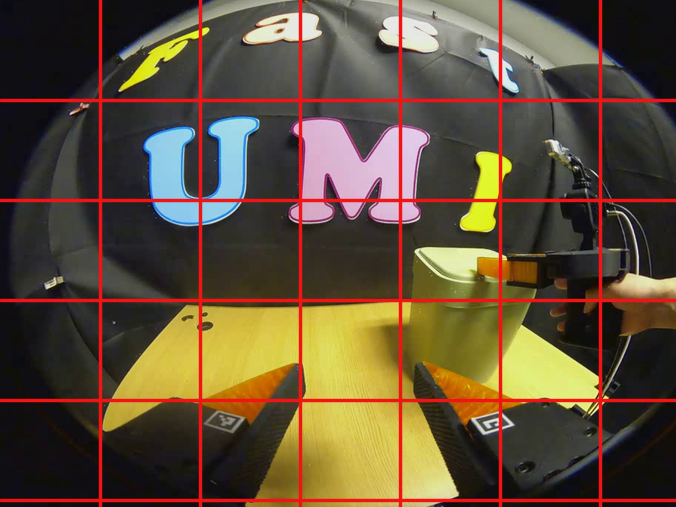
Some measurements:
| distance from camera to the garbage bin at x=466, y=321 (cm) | 30.7 |
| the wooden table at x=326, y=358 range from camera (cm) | 49.8 |
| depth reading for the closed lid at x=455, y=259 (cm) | 37.2 |
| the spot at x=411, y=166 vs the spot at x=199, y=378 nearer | spot at x=199, y=378 |
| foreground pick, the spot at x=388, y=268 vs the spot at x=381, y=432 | spot at x=381, y=432 |
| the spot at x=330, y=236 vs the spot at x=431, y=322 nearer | spot at x=431, y=322 |
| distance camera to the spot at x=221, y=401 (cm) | 8.6 |
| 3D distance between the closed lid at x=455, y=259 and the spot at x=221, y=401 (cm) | 39.6 |
